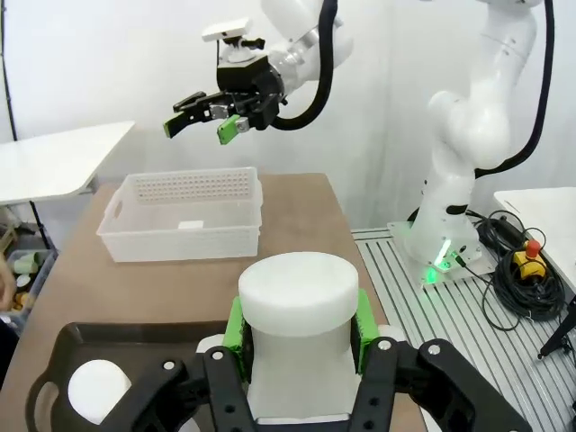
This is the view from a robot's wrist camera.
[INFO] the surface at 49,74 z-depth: 1113 mm
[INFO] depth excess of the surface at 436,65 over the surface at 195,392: 1287 mm
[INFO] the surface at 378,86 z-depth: 1438 mm
